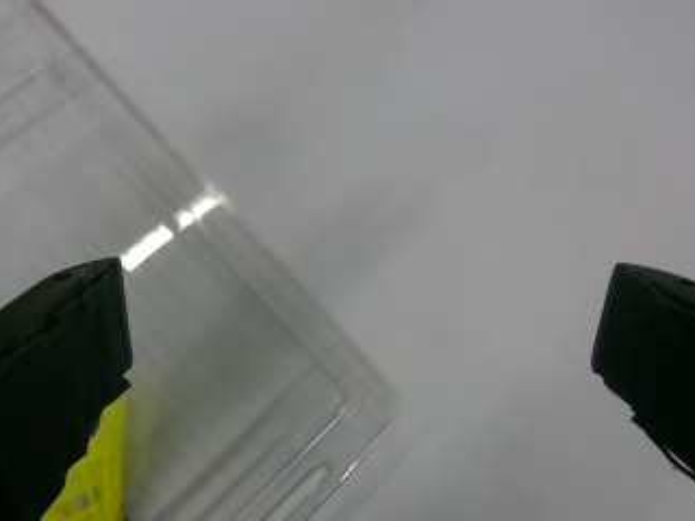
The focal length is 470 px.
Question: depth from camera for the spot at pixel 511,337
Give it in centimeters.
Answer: 26.1 cm

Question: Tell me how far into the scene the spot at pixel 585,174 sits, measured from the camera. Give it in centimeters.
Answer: 29.2 cm

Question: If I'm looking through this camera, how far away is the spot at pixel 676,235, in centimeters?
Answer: 29.3 cm

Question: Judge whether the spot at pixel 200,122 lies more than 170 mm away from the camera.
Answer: yes

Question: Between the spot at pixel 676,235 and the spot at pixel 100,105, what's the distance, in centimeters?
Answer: 34.2 cm

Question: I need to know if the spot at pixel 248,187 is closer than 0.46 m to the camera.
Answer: yes

